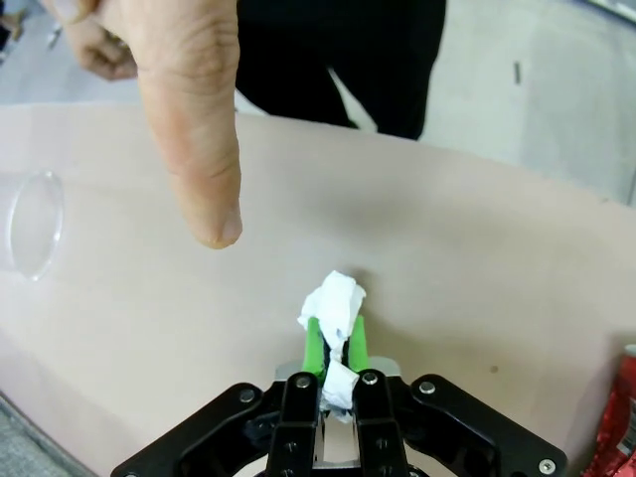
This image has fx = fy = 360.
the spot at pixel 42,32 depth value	66.9 in
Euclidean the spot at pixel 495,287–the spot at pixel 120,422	9.3 in
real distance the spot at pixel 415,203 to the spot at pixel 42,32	116.3 in
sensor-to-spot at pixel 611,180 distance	34.1 in
